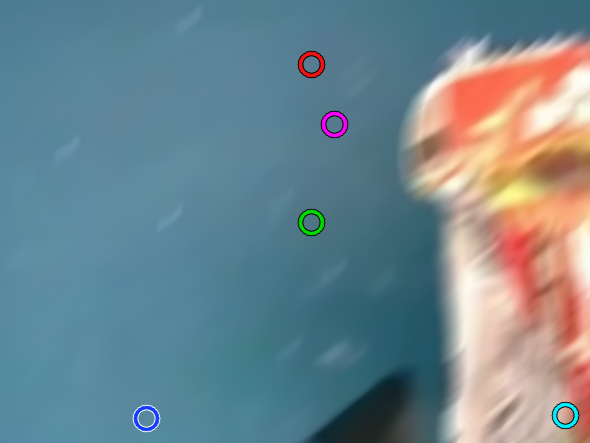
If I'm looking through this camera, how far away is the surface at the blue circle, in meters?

roughly 0.135 m

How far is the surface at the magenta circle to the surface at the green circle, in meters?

roughly 0.017 m

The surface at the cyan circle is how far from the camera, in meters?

roughly 0.076 m

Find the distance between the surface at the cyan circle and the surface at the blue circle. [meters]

roughly 0.085 m

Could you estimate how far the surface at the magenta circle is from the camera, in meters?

roughly 0.116 m

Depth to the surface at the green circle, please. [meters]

roughly 0.120 m

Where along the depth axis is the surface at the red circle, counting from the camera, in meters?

roughly 0.115 m

